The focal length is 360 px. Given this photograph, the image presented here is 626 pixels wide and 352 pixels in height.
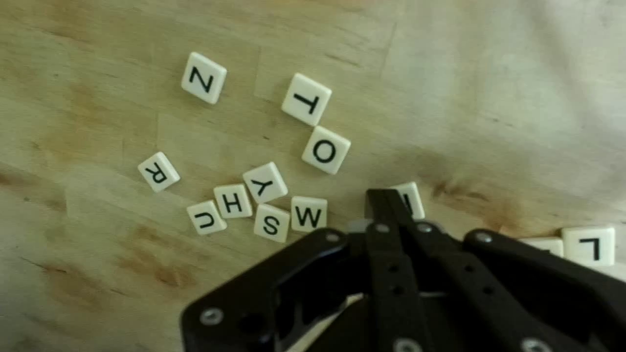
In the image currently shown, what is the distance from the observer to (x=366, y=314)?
3.46 inches

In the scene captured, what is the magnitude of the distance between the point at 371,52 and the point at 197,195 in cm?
12.3

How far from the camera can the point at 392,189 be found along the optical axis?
16.5 cm

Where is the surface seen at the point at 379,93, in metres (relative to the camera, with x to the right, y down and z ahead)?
(0.028, -0.037, 0.158)

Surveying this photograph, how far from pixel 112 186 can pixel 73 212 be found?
0.145 feet

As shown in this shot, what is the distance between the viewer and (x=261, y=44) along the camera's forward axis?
16.4 cm

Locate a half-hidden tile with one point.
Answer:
(552, 244)

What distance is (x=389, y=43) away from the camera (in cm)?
15.0

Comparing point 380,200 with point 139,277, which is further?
point 139,277

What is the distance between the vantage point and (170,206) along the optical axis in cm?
21.3

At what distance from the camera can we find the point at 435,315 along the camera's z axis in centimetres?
8.8

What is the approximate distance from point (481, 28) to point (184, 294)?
0.23m

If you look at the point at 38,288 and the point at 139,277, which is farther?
the point at 38,288

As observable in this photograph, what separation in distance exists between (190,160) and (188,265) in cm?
7.3

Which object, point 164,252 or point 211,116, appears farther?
point 164,252

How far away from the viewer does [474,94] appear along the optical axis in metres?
0.15

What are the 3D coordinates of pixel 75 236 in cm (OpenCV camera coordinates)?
(-16.4, 4.0, 24.5)

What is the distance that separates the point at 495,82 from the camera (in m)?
0.14
